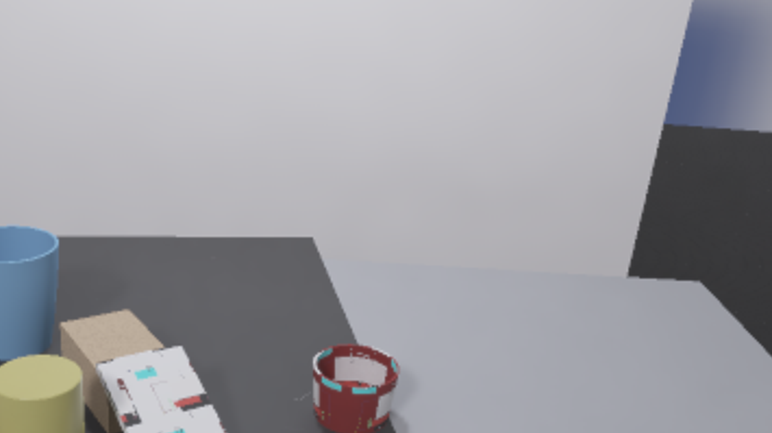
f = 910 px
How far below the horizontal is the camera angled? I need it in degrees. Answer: roughly 20°
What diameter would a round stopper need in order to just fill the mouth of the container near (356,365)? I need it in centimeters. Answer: roughly 6 cm
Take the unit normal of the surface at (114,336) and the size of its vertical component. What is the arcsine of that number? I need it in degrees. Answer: roughly 90°
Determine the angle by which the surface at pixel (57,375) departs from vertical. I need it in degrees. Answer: roughly 90°
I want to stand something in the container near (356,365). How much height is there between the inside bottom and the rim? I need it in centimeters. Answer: roughly 4 cm
